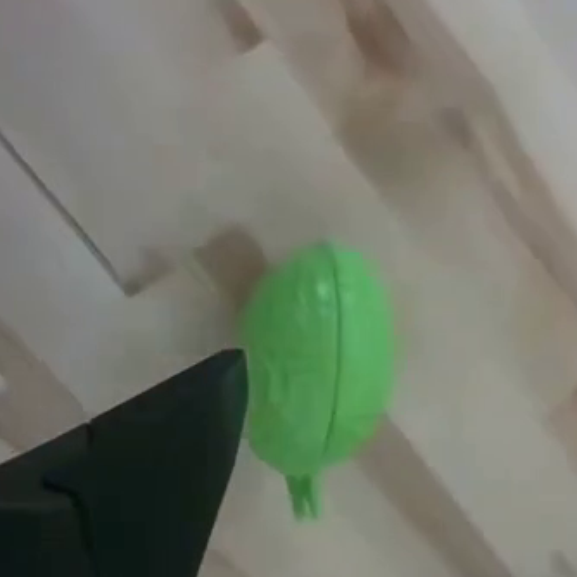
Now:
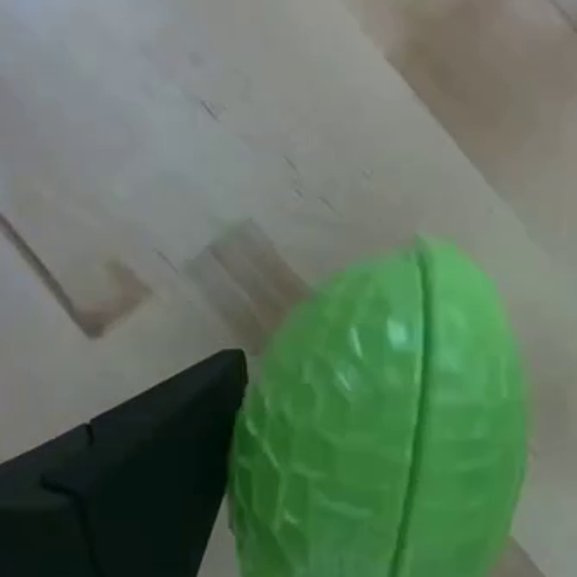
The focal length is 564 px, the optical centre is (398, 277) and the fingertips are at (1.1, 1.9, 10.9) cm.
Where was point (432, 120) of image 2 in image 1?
[358, 171]
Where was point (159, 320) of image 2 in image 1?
[175, 285]
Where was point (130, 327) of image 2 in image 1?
[155, 290]
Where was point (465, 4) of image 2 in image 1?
[383, 103]
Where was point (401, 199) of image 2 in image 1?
[335, 216]
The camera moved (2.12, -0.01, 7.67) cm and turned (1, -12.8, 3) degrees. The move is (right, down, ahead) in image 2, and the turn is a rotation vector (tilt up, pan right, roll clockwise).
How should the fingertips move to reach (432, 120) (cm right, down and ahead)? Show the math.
Match in image 1: (358, 171)
Lens distortion: small
With the camera's turn undone = (358, 171) rotated by (-1, 12.8, -3) degrees = (479, 179)
Disparity in y = 179 - 120 = 59 px
Pixels from centre = 179 - 277 = -98 px
Depth = (focal length * move down - pixels from centre * move ahead) / disparity = (564 * (-0.01) - (-98) * 7.67) / 59 = (-5.64 - (-751.66)) / 59 = 746.02 / 59 = 12.6 cm
Right of the camera = (x - centre x) * depth / focal length = (432 - 398) * 12.6 / 564 = 0.8 cm
Down from the camera = (y - centre y) * depth / focal length = (120 - 277) * 12.6 / 564 = -3.5 cm
From the fingertips = (right, down, depth) - fingertips = (0.8, -3.5, 12.6) - (1.1, 1.9, 10.9) = (-0.3, -5.4, 1.7) cm
Would the fingertips close on that exact spot? no
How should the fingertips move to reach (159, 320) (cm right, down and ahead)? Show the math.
Match in image 1: (175, 285)
Lens distortion: small
With the camera's turn undone = (175, 285) rotated by (-1, 12.8, -3) degrees = (312, 302)
Disparity in x = 312 - 159 = 153 px
Pixels from centre = 312 - 398 = -86 px
Depth = (focal length * move right - pixels from centre * move ahead) / disparity = (564 * 2.12 - (-86) * 7.67) / 153 = (1195.68 - (-659.62)) / 153 = 1855.3 / 153 = 12.1 cm
Right of the camera = (x - centre x) * depth / focal length = (159 - 398) * 12.1 / 564 = -5.1 cm
Down from the camera = (y - centre y) * depth / focal length = (320 - 277) * 12.1 / 564 = 0.9 cm
From the fingertips = (right, down, depth) - fingertips = (-5.1, 0.9, 12.1) - (1.1, 1.9, 10.9) = (-6.2, -1.0, 1.2) cm
Would the fingertips close on that exact spot? no
